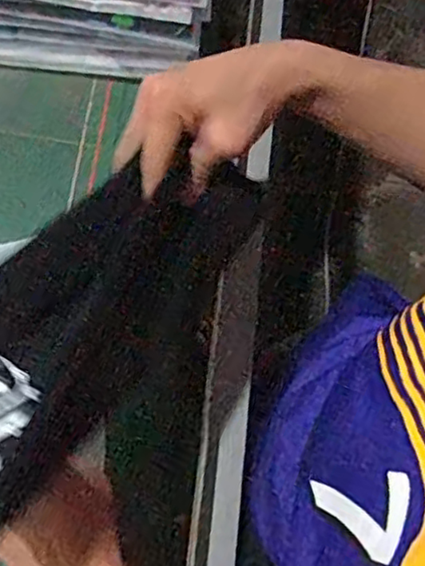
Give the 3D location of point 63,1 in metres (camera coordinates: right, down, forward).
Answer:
(-0.131, -0.248, 0.523)

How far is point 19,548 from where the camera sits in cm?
43.0

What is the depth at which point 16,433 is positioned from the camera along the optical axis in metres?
0.403

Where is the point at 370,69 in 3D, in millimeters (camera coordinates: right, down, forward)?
(99, -138, 403)

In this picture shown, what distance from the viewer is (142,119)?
38.6 centimetres

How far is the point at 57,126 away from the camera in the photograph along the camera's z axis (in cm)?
60.9

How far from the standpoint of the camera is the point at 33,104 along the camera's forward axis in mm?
612

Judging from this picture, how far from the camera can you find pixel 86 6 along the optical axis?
52.9 centimetres

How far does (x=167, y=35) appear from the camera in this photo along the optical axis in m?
0.556

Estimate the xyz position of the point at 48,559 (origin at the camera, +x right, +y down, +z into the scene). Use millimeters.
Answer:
(-108, 174, 425)

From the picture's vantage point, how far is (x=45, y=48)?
586 millimetres

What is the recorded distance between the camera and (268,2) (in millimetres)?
707
